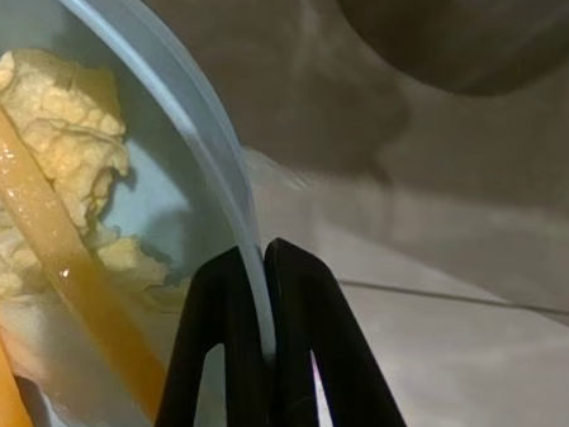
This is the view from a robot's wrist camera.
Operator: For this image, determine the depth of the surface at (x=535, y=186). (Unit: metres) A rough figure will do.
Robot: 0.71 m, roughly.
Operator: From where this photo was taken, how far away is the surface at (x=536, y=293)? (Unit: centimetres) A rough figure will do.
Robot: 68 cm, roughly.
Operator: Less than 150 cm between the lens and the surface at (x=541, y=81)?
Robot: yes
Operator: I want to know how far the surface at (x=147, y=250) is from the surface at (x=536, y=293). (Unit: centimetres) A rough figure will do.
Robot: Around 59 cm, point to point.
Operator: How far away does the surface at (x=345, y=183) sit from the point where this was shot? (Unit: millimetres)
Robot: The depth is 647 mm.
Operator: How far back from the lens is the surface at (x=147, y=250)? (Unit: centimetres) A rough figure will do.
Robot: Close to 14 cm.
